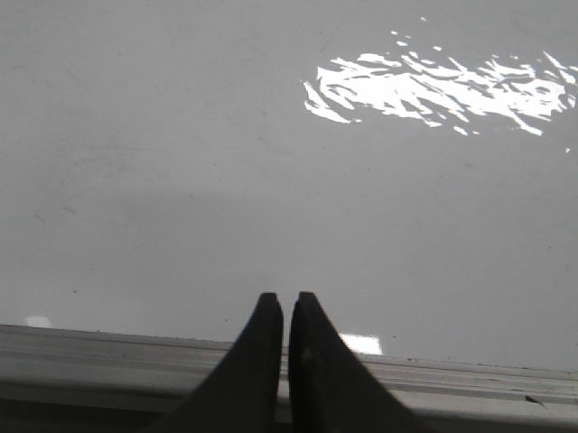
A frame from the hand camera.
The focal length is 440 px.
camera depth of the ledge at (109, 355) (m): 0.165
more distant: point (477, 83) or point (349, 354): point (477, 83)
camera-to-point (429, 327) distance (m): 0.176
